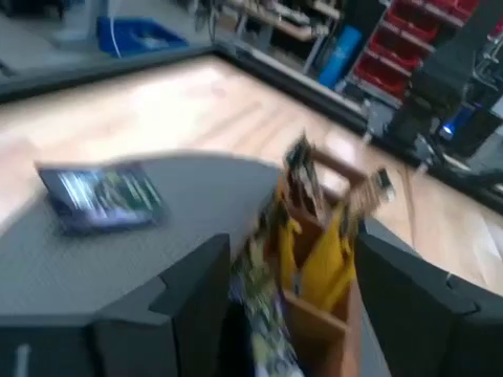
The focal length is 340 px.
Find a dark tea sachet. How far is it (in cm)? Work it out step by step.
Location: (104, 197)
Opposite edges: (49, 199), (159, 196)
Apparent size = sqrt((159 - 49)^2 + (199 - 196)^2) = 110 px
Real size: about 7.3 cm
Distance = focal length * real size / apparent size = 340 * 7.3 / 110 = 22.6 cm
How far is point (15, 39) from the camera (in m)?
2.087
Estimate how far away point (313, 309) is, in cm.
17.7
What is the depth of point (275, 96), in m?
0.573
